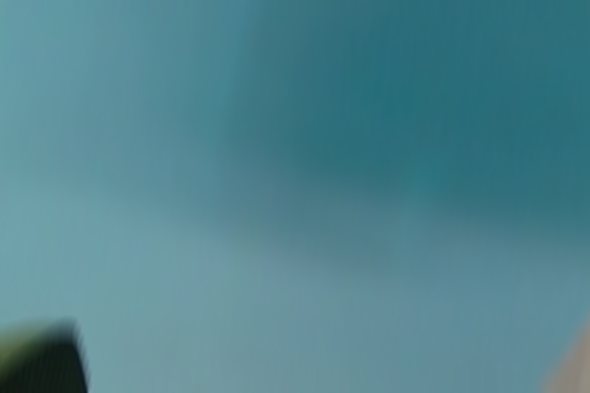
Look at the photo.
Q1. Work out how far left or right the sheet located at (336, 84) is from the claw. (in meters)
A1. My estimate is 0.011 m to the left.

